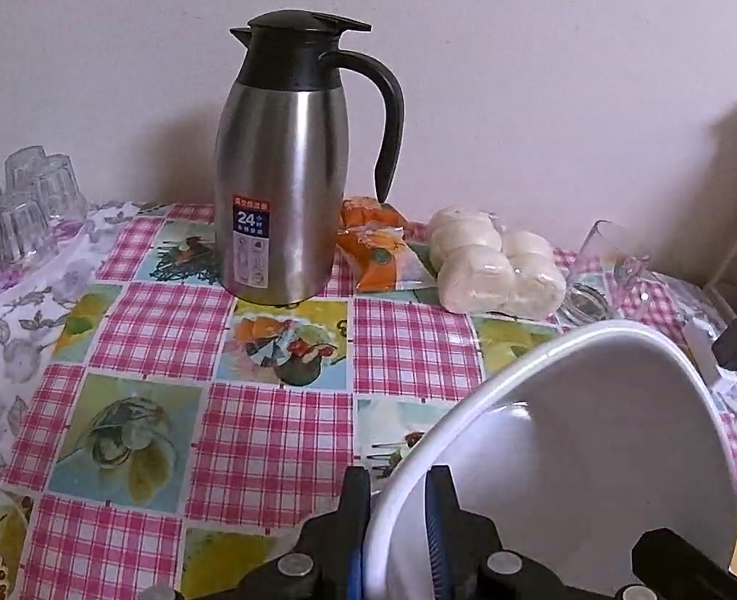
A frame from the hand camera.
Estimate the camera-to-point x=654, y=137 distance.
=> about 542 mm
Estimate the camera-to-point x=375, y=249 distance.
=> about 463 mm
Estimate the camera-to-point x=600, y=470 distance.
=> about 132 mm
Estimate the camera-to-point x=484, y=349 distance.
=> about 437 mm
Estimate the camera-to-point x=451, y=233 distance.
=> about 477 mm
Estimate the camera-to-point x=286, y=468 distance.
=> about 311 mm
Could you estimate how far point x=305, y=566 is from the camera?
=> about 71 mm
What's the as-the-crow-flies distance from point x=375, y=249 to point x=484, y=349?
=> about 152 mm
